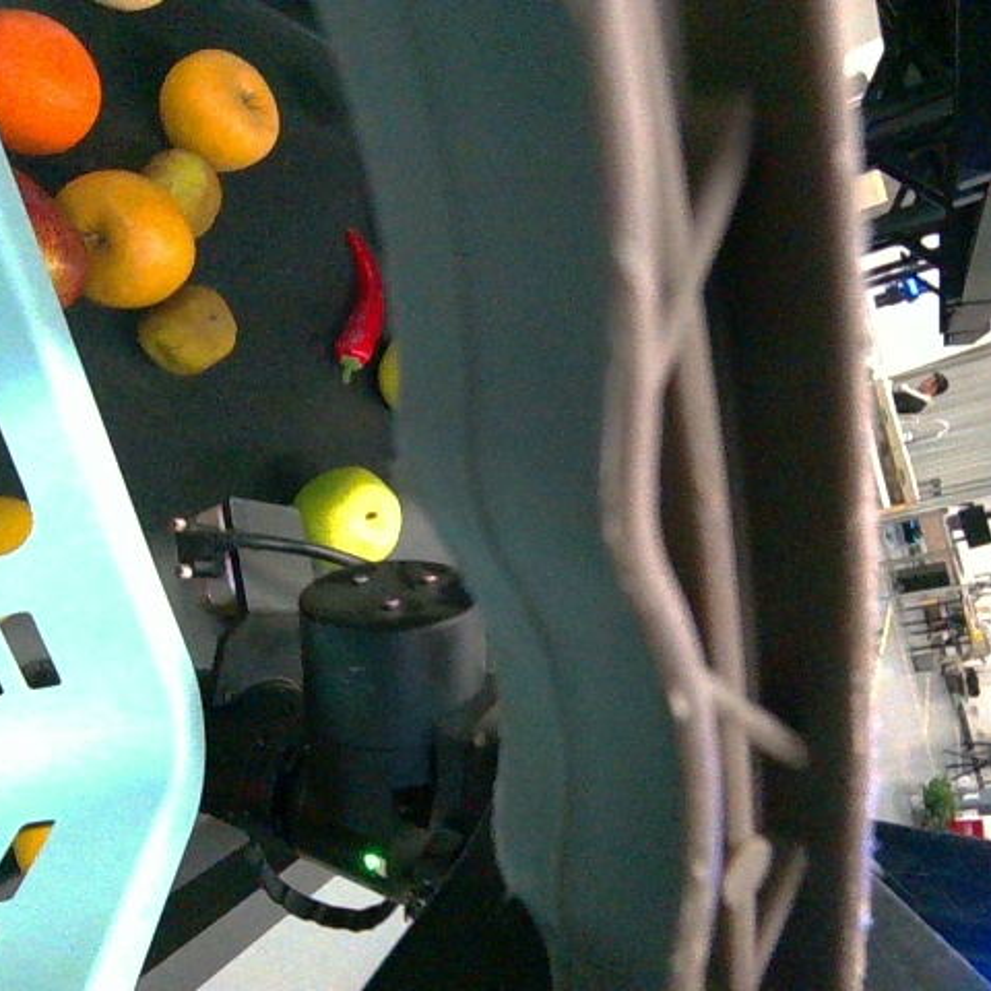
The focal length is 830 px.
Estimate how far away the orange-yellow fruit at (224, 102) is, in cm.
61.2
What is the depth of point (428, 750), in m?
0.26
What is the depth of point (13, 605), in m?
0.20
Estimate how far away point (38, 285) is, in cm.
17.9
